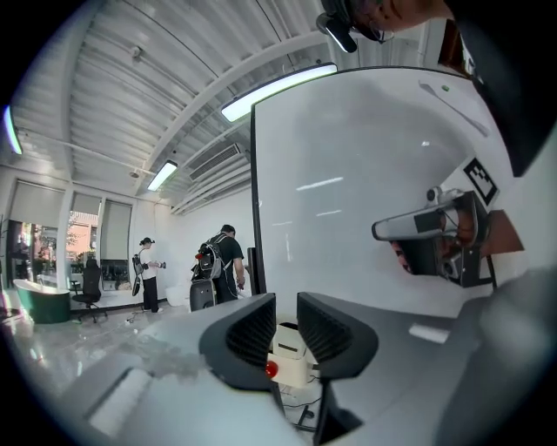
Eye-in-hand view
more remote of the surface at 253,277 and the surface at 350,245: the surface at 253,277
nearest pick (the surface at 243,152, the surface at 369,137): the surface at 369,137
the surface at 350,245 ↔ the surface at 381,288 distance: 0.117 m
distance from camera to the surface at 328,237: 0.277 m
the surface at 351,199 camera depth: 0.265 m
the surface at 381,288 distance from viewpoint: 0.221 m
